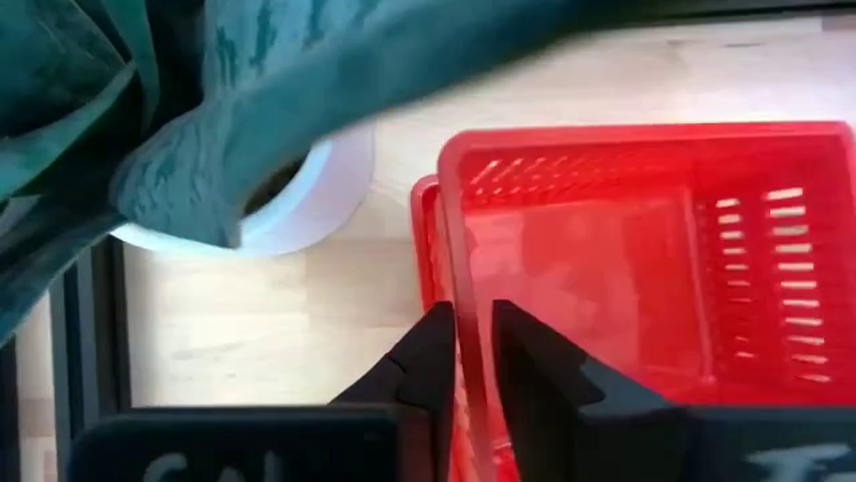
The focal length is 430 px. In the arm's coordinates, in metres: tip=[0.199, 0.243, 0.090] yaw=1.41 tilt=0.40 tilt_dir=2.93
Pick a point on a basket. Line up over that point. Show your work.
Basket: at (661, 233)
Going straight down, the gripper lands at: (449, 295)
Offset right in the picture ~ 0.093 m
Offset up in the picture ~ 0.029 m
Picture right, in the arm's axes = (cos(yaw), sin(yaw)) = (cos(1.41), sin(1.41)) = (0.160, 0.987)
Picture up, in the arm's axes = (-sin(yaw), cos(yaw)) = (-0.987, 0.160)
Move = offset right * picture right + offset up * picture up = 0.093 * (0.160, 0.987) + 0.029 * (-0.987, 0.160) = (-0.014, 0.096) m
Target = tip + move = (0.199, 0.243) + (-0.014, 0.096) = (0.185, 0.339) m
Length of the move = sqrt((-0.014)**2 + 0.096**2) = 0.097 m
Lined up to begin with (within 0.02 m)? 0.097 >= 0.02, so no
